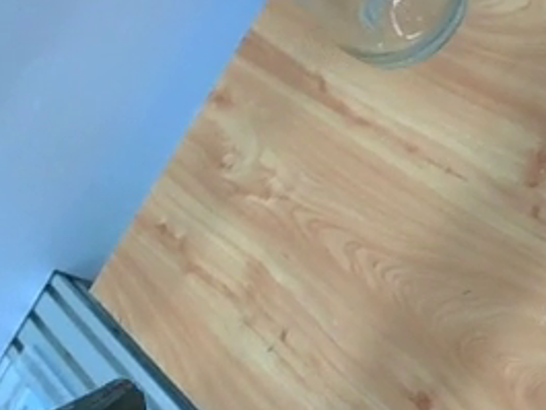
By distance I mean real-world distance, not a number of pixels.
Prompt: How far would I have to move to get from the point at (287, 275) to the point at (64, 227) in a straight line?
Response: 26 centimetres

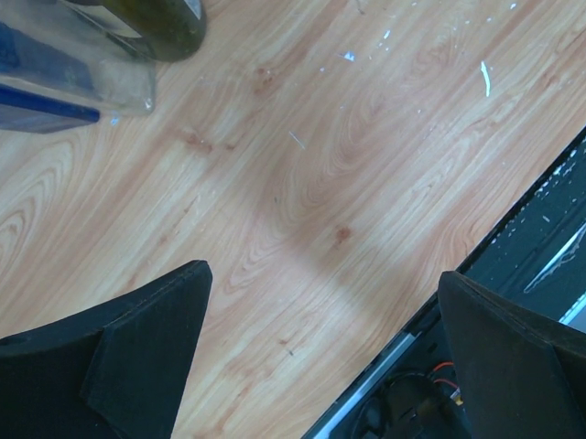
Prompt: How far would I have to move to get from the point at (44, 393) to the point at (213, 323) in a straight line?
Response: 36 centimetres

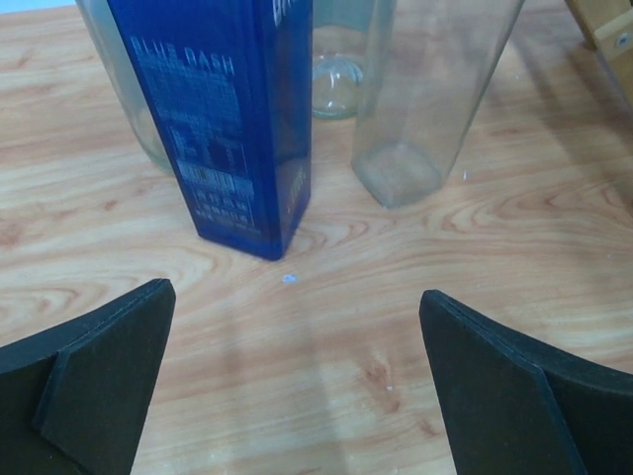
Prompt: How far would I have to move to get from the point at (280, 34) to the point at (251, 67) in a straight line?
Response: 2 centimetres

